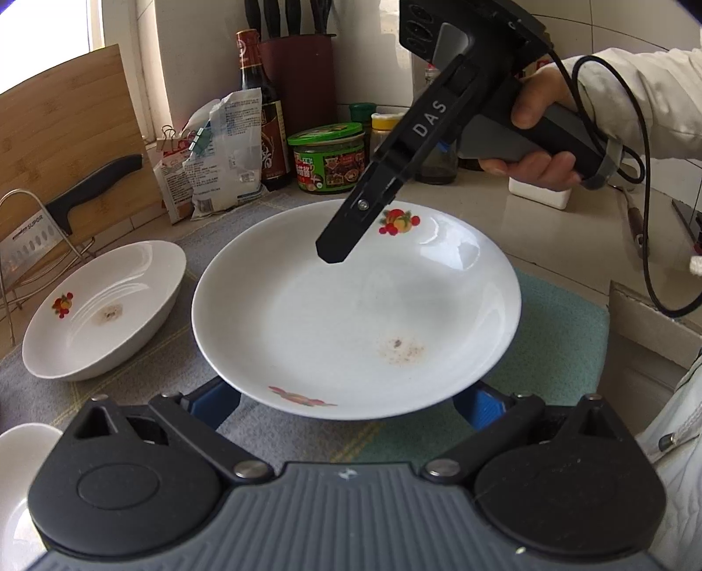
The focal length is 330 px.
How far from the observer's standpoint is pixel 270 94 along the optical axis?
37.6 cm

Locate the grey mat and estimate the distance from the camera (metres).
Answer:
(184,351), 0.209 metres

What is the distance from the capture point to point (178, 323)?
0.234 metres

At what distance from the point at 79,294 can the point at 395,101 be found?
47.6 centimetres

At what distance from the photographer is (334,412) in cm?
11.2

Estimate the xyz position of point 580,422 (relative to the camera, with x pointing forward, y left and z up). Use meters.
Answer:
(0.066, -0.062, -0.034)

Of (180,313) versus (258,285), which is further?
(180,313)

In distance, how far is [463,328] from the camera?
0.168m

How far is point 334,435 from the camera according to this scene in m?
0.157

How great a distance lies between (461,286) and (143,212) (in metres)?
0.458

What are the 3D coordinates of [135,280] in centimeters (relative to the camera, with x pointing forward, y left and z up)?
(27.4, 21.0, 1.6)

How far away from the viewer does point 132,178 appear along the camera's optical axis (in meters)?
0.305

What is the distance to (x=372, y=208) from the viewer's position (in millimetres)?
147

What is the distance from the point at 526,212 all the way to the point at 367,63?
0.318 m

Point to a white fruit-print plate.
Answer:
(351,316)

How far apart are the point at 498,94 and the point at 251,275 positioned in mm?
192

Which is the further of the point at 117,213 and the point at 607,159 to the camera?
the point at 117,213

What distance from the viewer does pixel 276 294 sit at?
8.06 inches

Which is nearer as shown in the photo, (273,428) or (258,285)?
(273,428)
